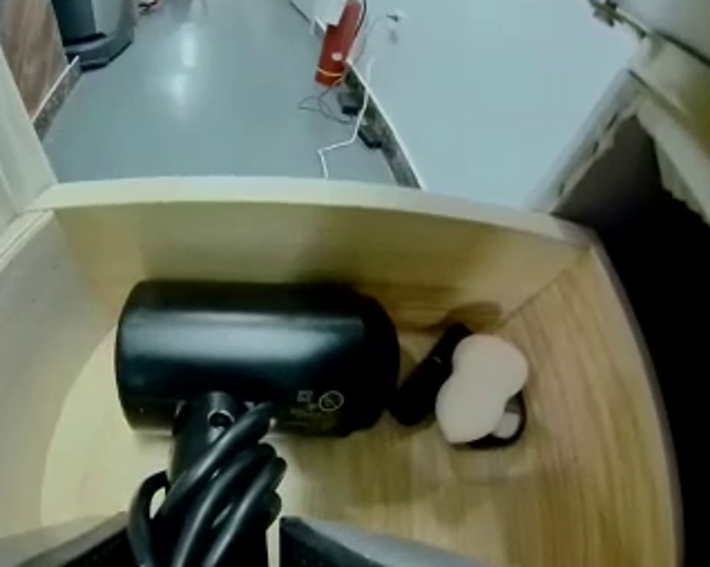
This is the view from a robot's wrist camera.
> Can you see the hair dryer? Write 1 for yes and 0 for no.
1
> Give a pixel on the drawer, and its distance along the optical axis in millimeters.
<5, 389>, 85mm
